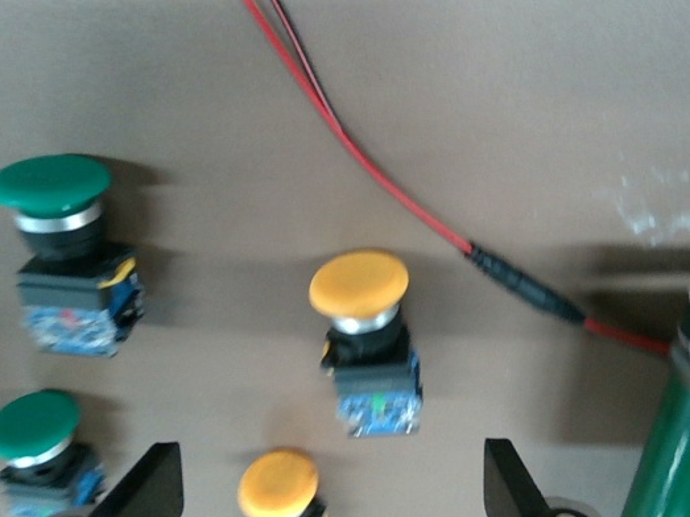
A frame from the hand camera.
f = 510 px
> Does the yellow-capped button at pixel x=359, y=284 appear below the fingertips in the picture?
No
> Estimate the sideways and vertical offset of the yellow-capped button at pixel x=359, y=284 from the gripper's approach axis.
Right: 0.7 centimeters and up: 4.9 centimeters
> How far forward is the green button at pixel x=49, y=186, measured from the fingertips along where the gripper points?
2.5 centimeters
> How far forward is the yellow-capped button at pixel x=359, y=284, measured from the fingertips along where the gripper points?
3.8 centimeters
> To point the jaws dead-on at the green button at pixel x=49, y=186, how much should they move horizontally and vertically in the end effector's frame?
Left: 10.4 centimeters and up: 8.6 centimeters
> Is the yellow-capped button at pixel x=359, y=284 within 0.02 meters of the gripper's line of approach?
No
